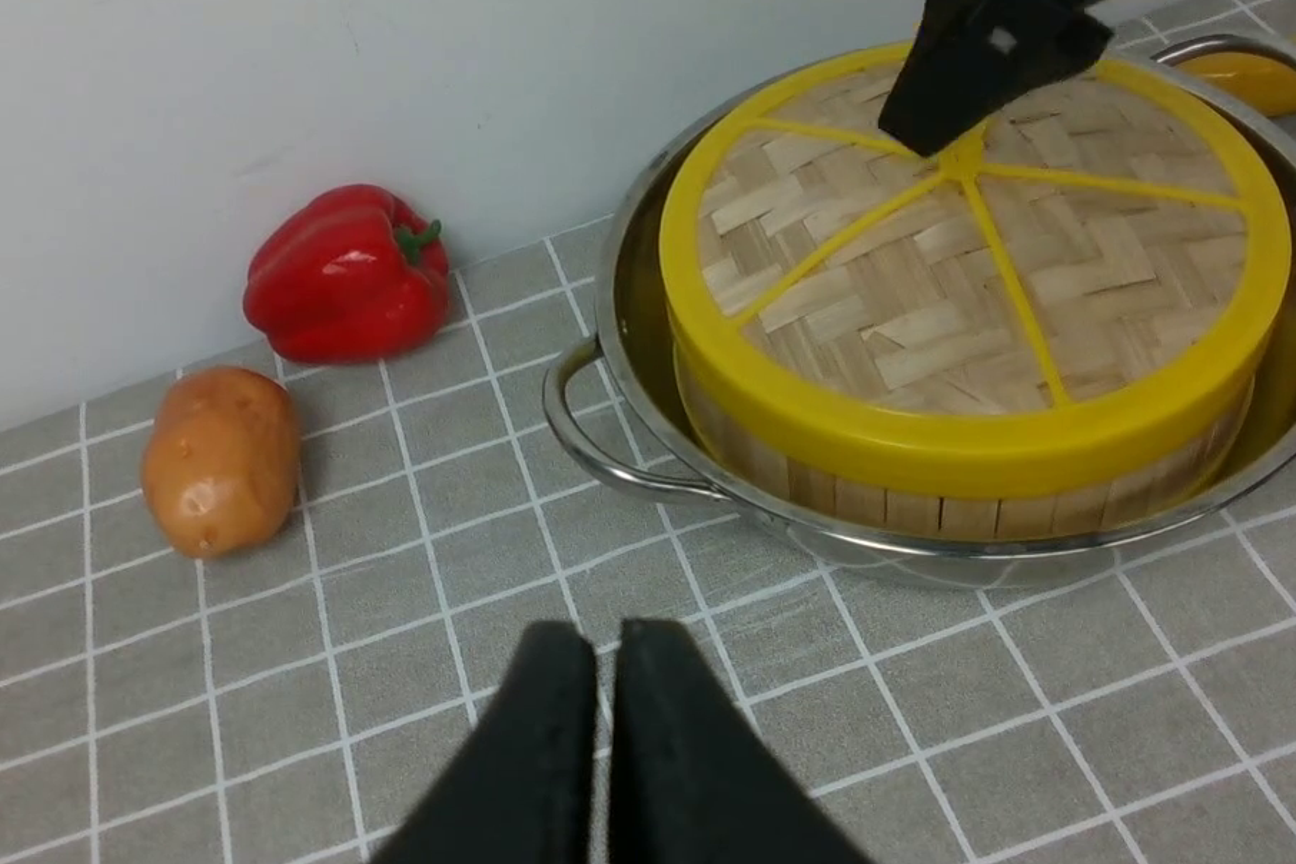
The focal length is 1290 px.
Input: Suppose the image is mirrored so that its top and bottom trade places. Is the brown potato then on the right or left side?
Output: left
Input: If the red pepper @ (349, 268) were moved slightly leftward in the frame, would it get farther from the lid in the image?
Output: yes
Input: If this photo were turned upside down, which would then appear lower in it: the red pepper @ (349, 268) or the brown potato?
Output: the red pepper
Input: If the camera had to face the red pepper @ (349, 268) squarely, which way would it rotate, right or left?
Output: left
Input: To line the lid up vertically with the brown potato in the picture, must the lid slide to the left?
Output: yes
